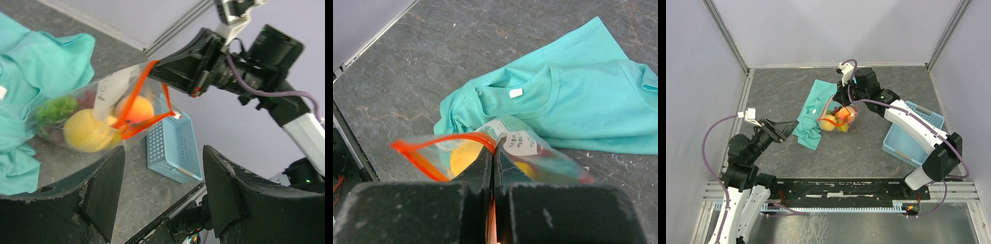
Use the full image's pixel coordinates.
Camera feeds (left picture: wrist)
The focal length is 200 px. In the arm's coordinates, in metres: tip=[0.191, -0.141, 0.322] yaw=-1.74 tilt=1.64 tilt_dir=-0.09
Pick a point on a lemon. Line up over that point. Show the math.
Lemon: at (89, 129)
Going straight down, the gripper lands at: (5, 233)
Error right in the image: about 0.007 m
Error up in the image: about 0.123 m
Image right, in the arm's axes = (cos(yaw), sin(yaw)) = (cos(-1.74), sin(-1.74)) = (-0.168, -0.986)
Image up, in the arm's axes = (-sin(yaw), cos(yaw)) = (0.986, -0.168)
Move = error right * image right + error up * image up = 0.007 * (-0.168, -0.986) + 0.123 * (0.986, -0.168) = (0.120, -0.028) m
New position = tip + move = (0.191, -0.141) + (0.120, -0.028) = (0.311, -0.169) m
Length of the move = sqrt(0.120^2 + (-0.028)^2) = 0.123 m
Lined up before moving (within 0.02 m)? 0.123 >= 0.02, so no
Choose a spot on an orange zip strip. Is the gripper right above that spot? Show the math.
Orange zip strip: at (134, 97)
Going straight down, the gripper lands at: (5, 233)
Error right in the image: about 0.021 m
Error up in the image: about 0.145 m
Image right, in the arm's axes = (cos(yaw), sin(yaw)) = (cos(-1.74), sin(-1.74)) = (-0.168, -0.986)
Image up, in the arm's axes = (-sin(yaw), cos(yaw)) = (0.986, -0.168)
Move = error right * image right + error up * image up = 0.021 * (-0.168, -0.986) + 0.145 * (0.986, -0.168) = (0.139, -0.045) m
New position = tip + move = (0.191, -0.141) + (0.139, -0.045) = (0.330, -0.186) m
Length of the move = sqrt(0.139^2 + (-0.045)^2) = 0.146 m
Lined up (within 0.02 m)? 0.146 >= 0.02, so no
